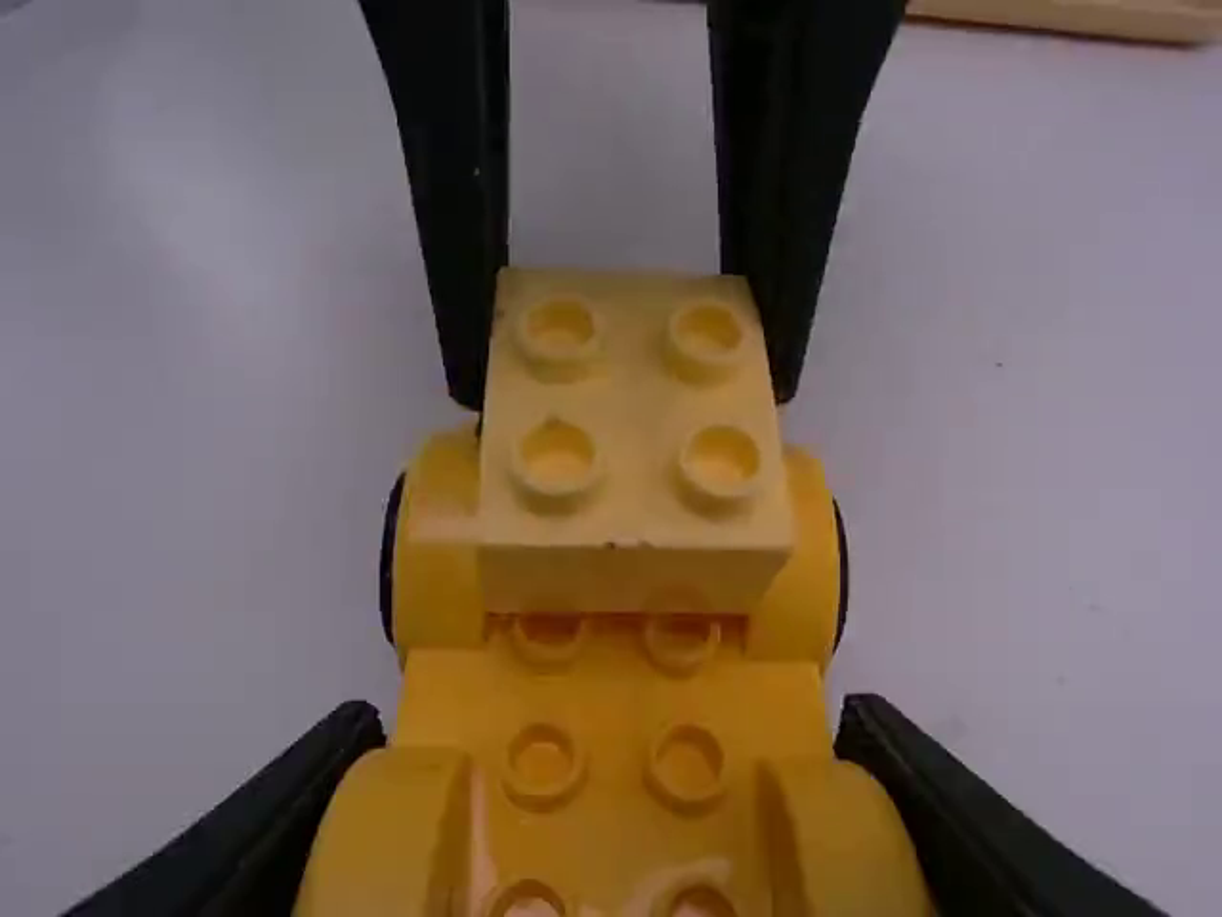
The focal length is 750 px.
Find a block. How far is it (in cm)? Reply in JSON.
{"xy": [634, 495], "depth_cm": 7.8}
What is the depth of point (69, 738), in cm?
10.4
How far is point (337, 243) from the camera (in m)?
0.19
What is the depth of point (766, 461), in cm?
7.9
